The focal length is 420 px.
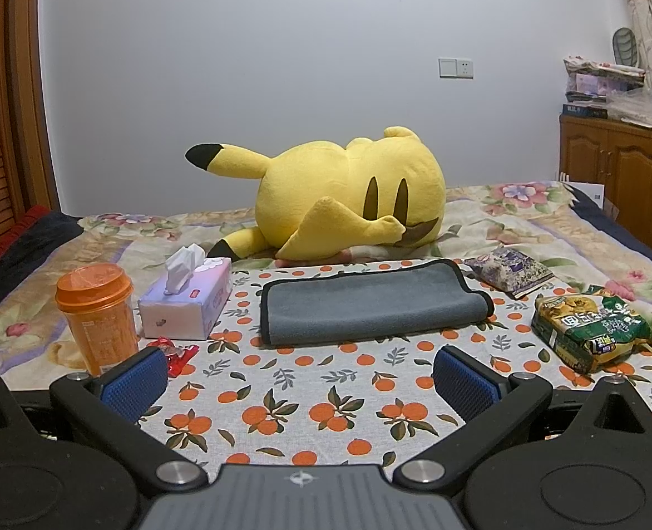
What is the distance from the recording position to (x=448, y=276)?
0.626m

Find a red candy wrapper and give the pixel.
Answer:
(173, 353)

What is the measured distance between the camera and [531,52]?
1691mm

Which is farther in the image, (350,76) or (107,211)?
(107,211)

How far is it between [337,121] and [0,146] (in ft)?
4.554

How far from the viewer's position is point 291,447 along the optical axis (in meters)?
0.340

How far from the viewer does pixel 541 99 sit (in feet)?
5.845

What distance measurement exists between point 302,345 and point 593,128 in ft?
5.914

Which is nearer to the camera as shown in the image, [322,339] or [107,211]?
[322,339]

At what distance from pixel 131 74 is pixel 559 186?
71.04 inches

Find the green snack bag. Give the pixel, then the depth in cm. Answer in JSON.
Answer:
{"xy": [593, 324], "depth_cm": 41.7}

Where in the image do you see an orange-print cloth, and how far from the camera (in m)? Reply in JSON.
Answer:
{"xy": [287, 403], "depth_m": 0.398}

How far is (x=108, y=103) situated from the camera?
1647mm

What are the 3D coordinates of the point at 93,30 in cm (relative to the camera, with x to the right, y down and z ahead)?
(-108.6, -111.0, 150.1)

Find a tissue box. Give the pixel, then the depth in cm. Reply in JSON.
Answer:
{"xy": [187, 300], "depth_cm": 49.6}

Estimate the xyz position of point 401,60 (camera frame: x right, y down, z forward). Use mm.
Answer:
(352, -920, 1695)

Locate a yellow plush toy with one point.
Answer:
(344, 194)

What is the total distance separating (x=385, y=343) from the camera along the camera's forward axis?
49.6 cm

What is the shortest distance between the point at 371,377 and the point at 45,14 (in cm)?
221.4

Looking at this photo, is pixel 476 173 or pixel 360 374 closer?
pixel 360 374

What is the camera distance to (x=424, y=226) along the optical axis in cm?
80.6

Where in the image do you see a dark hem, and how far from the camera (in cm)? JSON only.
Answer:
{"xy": [265, 318], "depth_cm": 51.6}

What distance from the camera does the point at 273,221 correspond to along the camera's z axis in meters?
0.791
